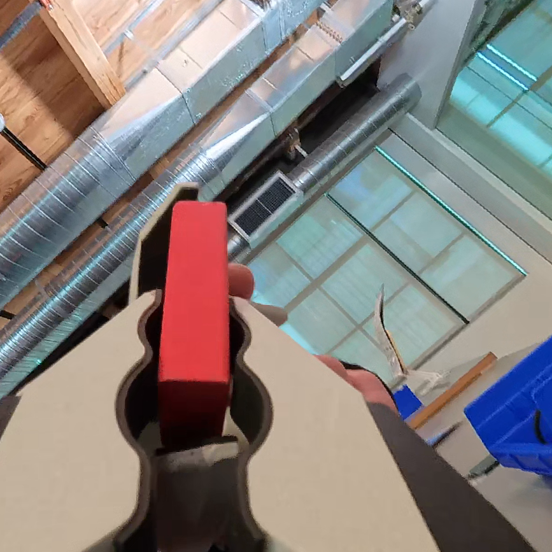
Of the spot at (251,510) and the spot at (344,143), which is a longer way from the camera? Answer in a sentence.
The spot at (344,143) is the more distant one.
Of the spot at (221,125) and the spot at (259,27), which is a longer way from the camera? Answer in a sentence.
The spot at (221,125) is the more distant one.
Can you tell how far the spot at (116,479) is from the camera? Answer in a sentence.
The camera is 0.2 feet from the spot at (116,479).
